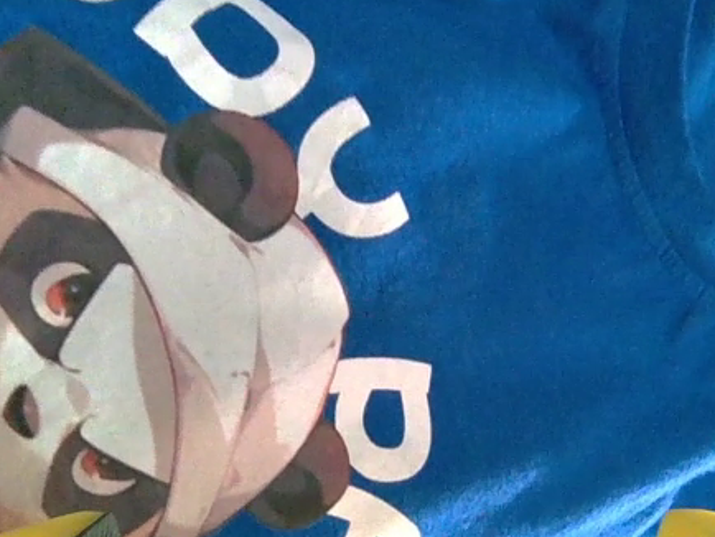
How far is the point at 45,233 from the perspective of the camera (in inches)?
4.65

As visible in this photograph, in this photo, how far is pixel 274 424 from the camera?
0.133m

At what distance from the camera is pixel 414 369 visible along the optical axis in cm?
14.8

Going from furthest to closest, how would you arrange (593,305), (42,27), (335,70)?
(593,305), (335,70), (42,27)

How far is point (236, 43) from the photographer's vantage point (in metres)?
0.137

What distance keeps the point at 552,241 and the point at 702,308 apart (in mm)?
55

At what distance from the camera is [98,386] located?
0.394ft

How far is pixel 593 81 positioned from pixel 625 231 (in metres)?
0.040

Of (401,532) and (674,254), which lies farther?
(674,254)

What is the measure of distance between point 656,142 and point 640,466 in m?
0.087

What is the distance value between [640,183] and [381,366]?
0.089 m

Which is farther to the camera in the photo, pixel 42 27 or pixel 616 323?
pixel 616 323

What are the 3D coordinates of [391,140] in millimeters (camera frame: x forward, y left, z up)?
(147, -8, 28)

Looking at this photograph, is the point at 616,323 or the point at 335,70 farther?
the point at 616,323

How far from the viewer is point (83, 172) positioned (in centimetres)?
12.2

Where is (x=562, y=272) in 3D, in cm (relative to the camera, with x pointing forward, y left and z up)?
(16.4, -5.2, -0.1)

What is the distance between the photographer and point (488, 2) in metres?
0.159

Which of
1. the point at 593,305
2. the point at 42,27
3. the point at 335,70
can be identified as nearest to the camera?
the point at 42,27

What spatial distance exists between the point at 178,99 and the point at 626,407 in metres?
0.134

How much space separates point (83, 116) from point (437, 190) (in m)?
0.076

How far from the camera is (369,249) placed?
0.146m

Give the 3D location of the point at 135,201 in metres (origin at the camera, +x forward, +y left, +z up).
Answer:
(0.125, 0.042, 0.013)

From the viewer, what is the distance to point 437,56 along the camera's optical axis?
15.2 cm
